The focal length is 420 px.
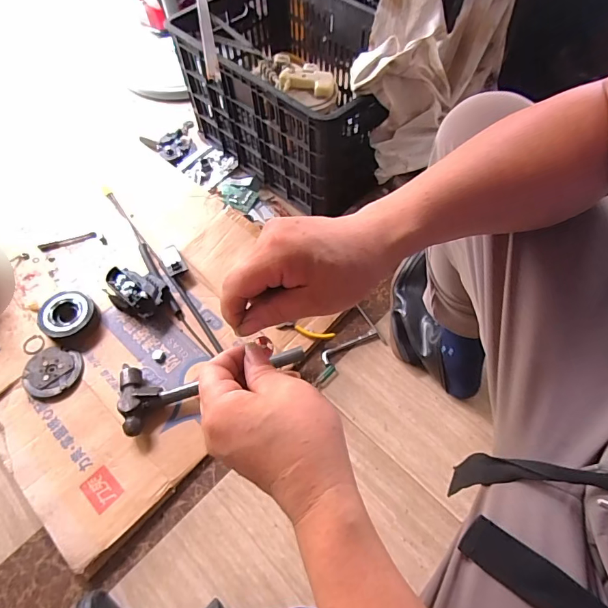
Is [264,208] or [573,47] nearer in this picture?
[264,208]

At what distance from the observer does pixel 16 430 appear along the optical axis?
748mm

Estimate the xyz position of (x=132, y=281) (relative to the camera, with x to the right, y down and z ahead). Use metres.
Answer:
(-0.339, -0.044, 0.830)

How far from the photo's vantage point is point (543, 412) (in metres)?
0.350

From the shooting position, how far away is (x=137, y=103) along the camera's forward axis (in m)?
1.246

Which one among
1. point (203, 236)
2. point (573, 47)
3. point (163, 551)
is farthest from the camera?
point (573, 47)

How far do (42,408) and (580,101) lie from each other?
889 mm

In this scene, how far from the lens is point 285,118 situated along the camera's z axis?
2.732 feet

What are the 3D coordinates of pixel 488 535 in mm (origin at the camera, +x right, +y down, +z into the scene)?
(135, 171, 309)

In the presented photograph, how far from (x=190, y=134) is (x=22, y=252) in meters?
0.520

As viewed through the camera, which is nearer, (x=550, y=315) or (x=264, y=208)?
(x=550, y=315)

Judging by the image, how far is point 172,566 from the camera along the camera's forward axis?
650 mm

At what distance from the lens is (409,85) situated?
2.526 ft

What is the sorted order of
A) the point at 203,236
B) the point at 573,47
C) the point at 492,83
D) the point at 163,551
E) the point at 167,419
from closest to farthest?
the point at 163,551
the point at 167,419
the point at 203,236
the point at 492,83
the point at 573,47

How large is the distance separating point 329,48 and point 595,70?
77.6cm

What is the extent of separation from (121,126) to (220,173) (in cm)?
37.8

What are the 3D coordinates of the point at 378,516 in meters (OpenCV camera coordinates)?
(0.117, 0.337, 0.665)

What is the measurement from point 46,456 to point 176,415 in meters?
0.226

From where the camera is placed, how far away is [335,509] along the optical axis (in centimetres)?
22.4

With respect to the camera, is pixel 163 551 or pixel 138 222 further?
pixel 138 222

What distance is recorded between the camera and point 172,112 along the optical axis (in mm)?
1222

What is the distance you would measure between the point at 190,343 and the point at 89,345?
203 millimetres

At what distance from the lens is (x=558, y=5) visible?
1.202 metres
